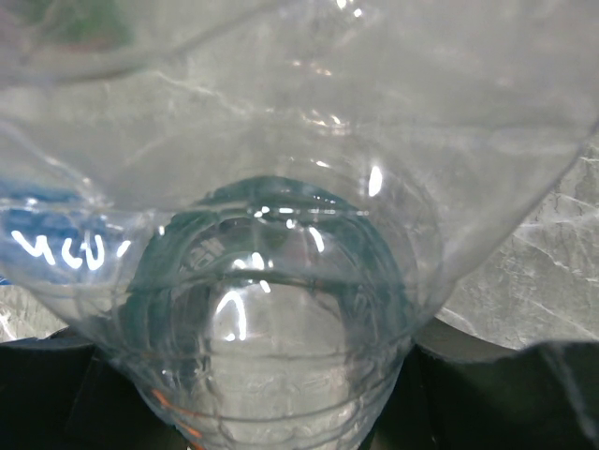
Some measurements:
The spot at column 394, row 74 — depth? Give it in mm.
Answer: The z-distance from the camera to the spot at column 394, row 74 is 245 millimetres.
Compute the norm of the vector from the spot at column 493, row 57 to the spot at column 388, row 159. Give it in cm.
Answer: A string stretched from the spot at column 493, row 57 to the spot at column 388, row 159 would measure 8.6 centimetres.
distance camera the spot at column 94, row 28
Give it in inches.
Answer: The spot at column 94, row 28 has a depth from the camera of 12.3 inches.
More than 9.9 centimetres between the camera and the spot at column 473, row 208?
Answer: Yes
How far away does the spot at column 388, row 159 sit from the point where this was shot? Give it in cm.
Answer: The spot at column 388, row 159 is at a depth of 23.8 centimetres.
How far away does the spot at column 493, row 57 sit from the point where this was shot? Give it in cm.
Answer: From the lens, the spot at column 493, row 57 is about 22.0 centimetres away.
